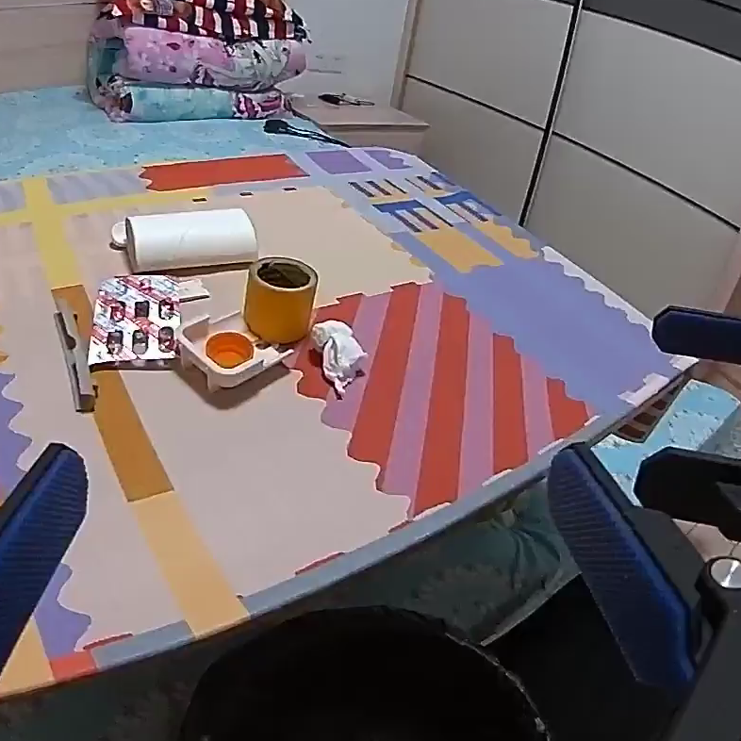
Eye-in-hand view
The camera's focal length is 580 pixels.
To tow the grey strip closer to the centre of the photo, which side of it should the rope be tied to, left or right?
Answer:
Right
From the viewpoint of someone standing in front of the camera but facing toward the lens, on which side, left or right, does the grey strip sit relative to the orange cup?
Answer:
Right
Which direction should the pill blister pack be nudged, right or left, to bring it sideways toward the crumpled white tissue in the picture?
Answer:
Right
If a hand at the photo's centre reaches for the pill blister pack, does it go left or right?
Answer:
Left
If a scanner moves across this frame left to right, which of the white paper roll at pixel (190,237) or the crumpled white tissue gets scanned earlier?
Answer:
The white paper roll
